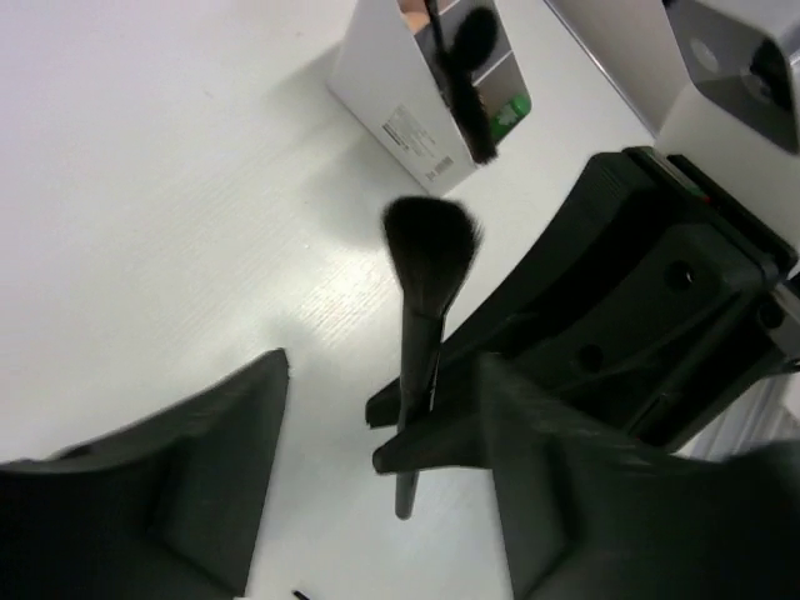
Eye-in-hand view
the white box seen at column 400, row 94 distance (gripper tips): 11.1 inches
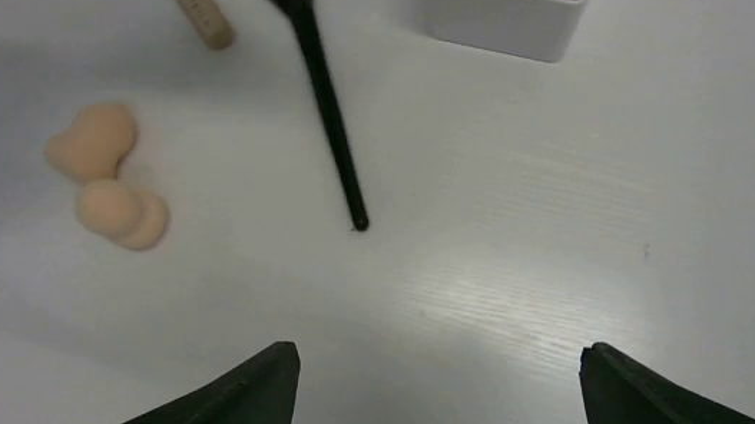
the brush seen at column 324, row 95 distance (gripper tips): 10.3 inches
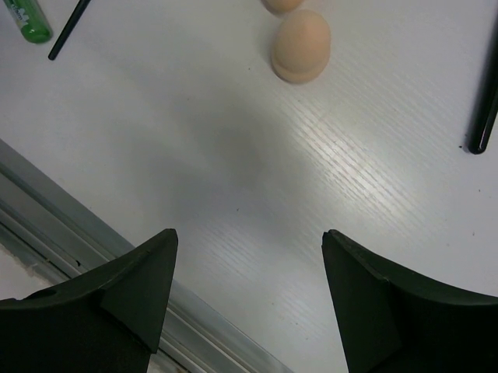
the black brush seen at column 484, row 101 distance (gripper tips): 7.7 inches
